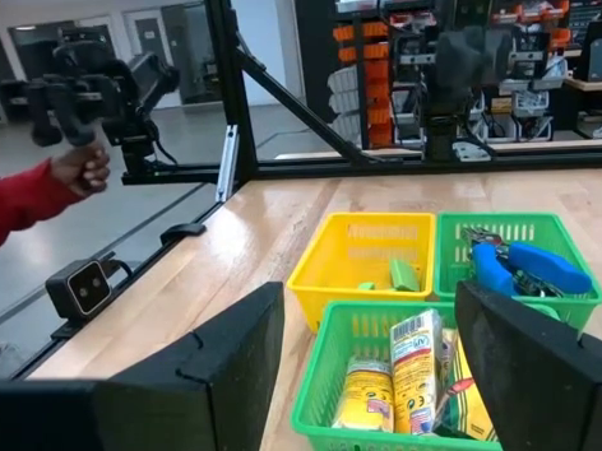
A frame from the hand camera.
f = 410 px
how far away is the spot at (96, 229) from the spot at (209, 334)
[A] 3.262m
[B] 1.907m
[A]
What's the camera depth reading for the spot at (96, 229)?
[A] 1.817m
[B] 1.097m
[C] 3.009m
[C]
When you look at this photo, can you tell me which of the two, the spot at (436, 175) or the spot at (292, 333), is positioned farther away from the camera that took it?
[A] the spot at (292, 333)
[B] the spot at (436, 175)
[B]
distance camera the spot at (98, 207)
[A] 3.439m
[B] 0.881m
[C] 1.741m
[A]
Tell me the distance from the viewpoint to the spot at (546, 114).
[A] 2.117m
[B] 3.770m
[A]
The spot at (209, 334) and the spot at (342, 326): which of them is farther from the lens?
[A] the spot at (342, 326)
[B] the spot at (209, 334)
[A]
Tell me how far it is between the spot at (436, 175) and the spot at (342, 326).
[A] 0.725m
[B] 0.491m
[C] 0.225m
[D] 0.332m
[B]
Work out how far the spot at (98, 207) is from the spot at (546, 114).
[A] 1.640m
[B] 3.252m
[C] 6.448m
[B]
